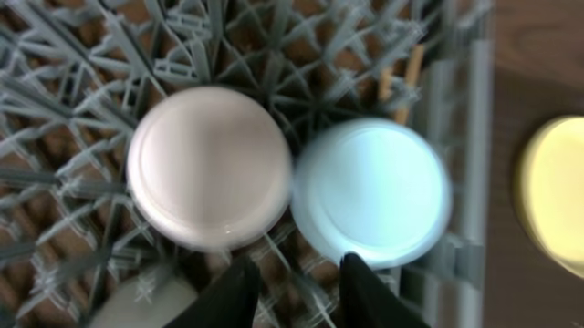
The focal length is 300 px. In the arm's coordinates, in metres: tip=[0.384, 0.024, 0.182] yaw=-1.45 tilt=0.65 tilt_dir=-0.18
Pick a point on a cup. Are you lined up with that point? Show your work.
Cup: pixel (210, 167)
Going straight down, the gripper lands at: (249, 232)
Gap right in the picture ≈ -0.032 m
Gap up in the picture ≈ 0.045 m
Picture right, in the arm's axes = (cos(yaw), sin(yaw)) = (cos(-1.45), sin(-1.45)) = (0.121, -0.993)
Picture up, in the arm's axes = (-sin(yaw), cos(yaw)) = (0.993, 0.121)
Move = gap right × picture right + gap up × picture up = -0.032 × (0.121, -0.993) + 0.045 × (0.993, 0.121) = (0.041, 0.037) m
New position = tip + move = (0.384, 0.024) + (0.041, 0.037) = (0.425, 0.061) m
Length of the move = √(0.041² + 0.037²) = 0.055 m
Lined up (within 0.02 m)? 0.055 ≥ 0.02, so no
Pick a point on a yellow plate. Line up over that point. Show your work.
Yellow plate: pixel (550, 177)
Going straight down, the gripper lands at: (249, 232)
Gap right in the picture ≈ 0.352 m
Gap up in the picture ≈ 0.062 m
Picture right, in the arm's axes = (cos(yaw), sin(yaw)) = (cos(-1.45), sin(-1.45)) = (0.121, -0.993)
Picture up, in the arm's axes = (-sin(yaw), cos(yaw)) = (0.993, 0.121)
Move = gap right × picture right + gap up × picture up = 0.352 × (0.121, -0.993) + 0.062 × (0.993, 0.121) = (0.104, -0.342) m
New position = tip + move = (0.384, 0.024) + (0.104, -0.342) = (0.488, -0.318) m
Length of the move = √(0.104² + (-0.342)²) = 0.357 m
Lined up before moving (within 0.02 m)? 0.357 ≥ 0.02, so no
